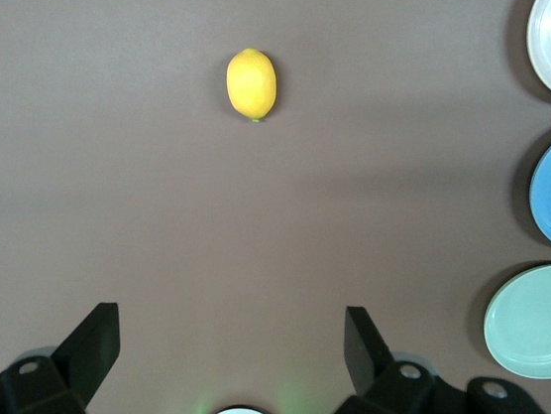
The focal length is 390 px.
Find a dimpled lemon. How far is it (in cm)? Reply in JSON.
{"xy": [250, 69], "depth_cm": 46.1}
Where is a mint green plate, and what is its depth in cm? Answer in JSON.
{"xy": [527, 317], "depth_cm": 58.7}
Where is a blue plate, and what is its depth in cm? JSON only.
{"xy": [549, 195], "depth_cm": 53.4}
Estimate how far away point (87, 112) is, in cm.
54.4
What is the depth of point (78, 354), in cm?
11.9
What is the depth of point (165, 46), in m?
0.516
